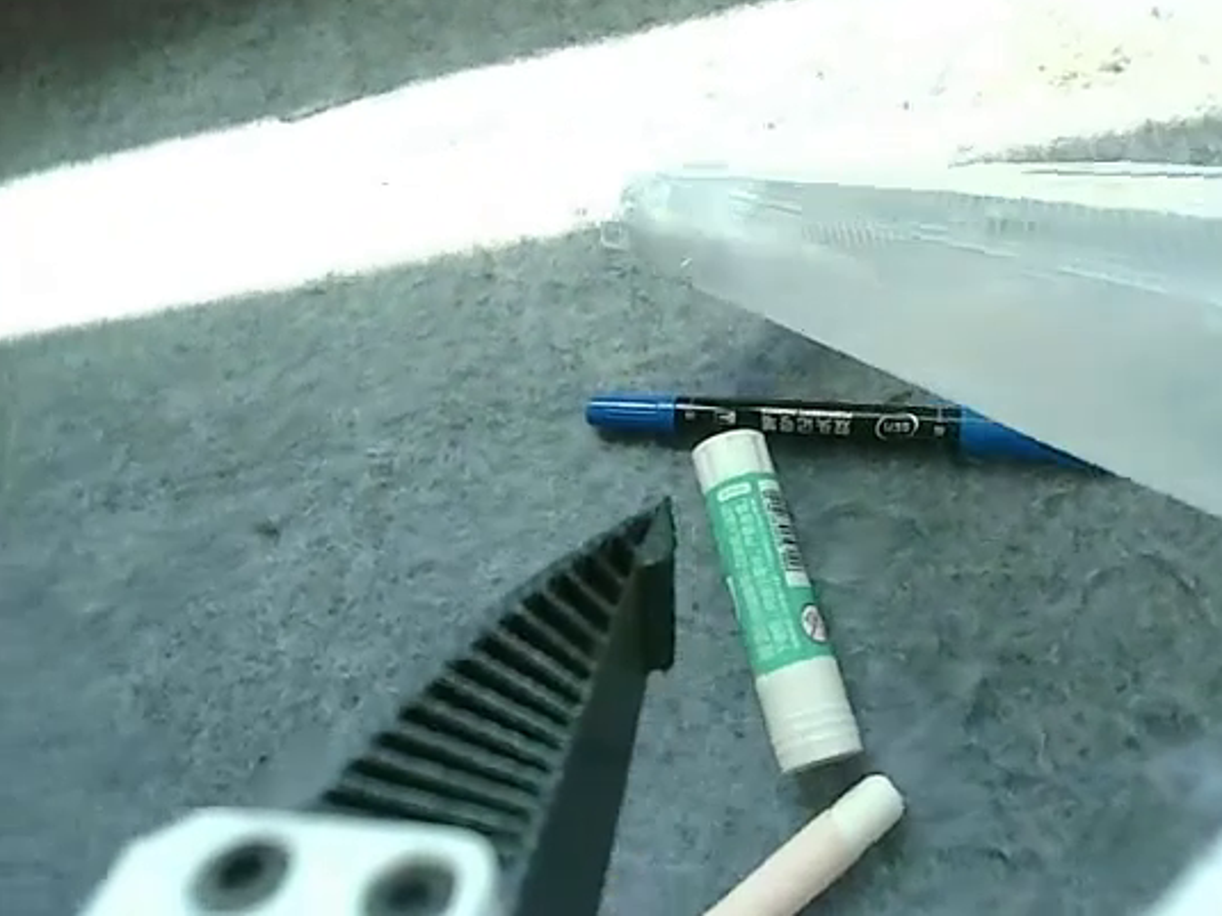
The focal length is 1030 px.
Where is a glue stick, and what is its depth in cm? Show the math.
Position in the image: (782, 624)
Edge pixels: (720, 434), (822, 761)
Span in pixels = sqrt((822 - 720)^2 + (761 - 434)^2) = 343 px
True span: about 8.5 cm
Depth = focal length * true span / span in pixels = 1030 * 8.5 / 343 = 25.5 cm
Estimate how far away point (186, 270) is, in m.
0.337
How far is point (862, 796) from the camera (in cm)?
23.4
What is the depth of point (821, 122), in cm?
31.9
